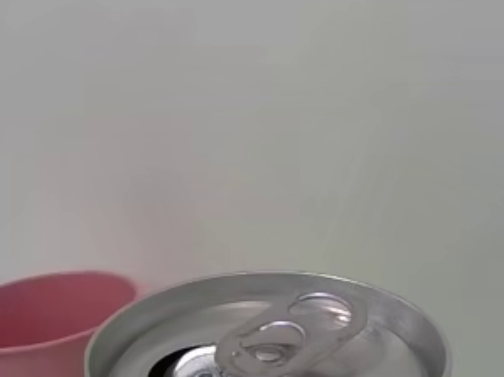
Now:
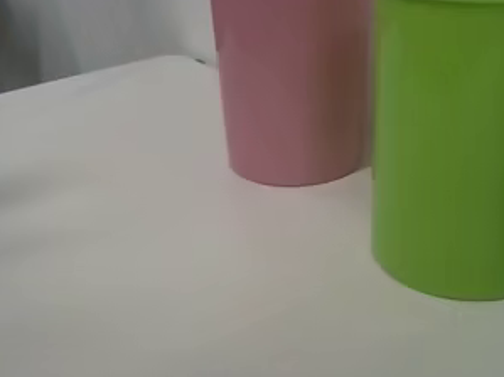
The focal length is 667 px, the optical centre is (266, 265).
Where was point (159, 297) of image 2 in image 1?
out of view
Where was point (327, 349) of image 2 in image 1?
out of view
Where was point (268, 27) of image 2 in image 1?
out of view
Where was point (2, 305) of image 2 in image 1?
out of view
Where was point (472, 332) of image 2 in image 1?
out of view
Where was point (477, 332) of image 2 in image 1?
out of view
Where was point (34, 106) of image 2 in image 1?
out of view
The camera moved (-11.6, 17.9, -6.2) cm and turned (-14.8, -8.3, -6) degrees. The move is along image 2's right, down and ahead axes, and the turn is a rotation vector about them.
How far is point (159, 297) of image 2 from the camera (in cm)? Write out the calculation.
Same point in image 1: out of view, so can't triangulate
Depth by eye ≈ 53.1 cm
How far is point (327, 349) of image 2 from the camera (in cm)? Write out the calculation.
Same point in image 1: out of view, so can't triangulate
Depth by eye ≈ 46.6 cm
